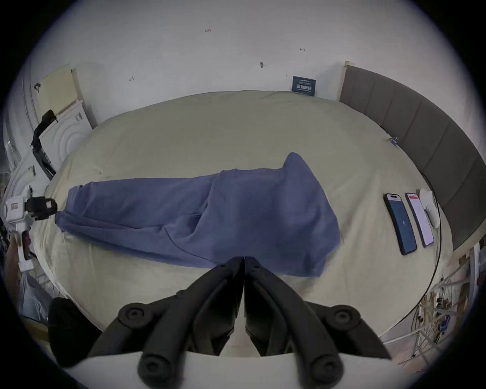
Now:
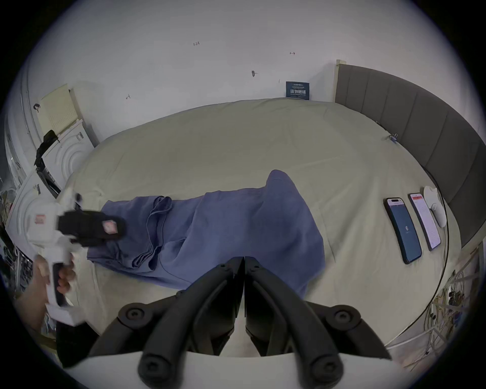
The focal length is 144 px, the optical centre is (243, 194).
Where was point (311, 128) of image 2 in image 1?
[317, 122]
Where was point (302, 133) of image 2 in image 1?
[309, 126]
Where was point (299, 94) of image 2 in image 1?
[304, 89]
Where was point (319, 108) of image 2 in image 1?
[324, 105]
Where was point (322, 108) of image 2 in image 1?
[327, 106]
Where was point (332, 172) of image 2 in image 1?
[338, 164]
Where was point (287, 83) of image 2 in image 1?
[294, 78]
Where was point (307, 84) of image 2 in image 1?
[314, 81]
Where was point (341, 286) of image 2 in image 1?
[349, 267]
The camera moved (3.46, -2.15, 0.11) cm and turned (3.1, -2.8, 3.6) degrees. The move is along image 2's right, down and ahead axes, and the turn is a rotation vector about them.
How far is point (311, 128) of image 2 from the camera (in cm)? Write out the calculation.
Match in image 1: (317, 122)
Lens distortion: too large to triangulate
Depth ~ 41.8 cm
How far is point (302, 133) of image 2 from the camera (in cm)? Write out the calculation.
Match in image 1: (309, 126)
Lens distortion: too large to triangulate
Depth ~ 39.5 cm
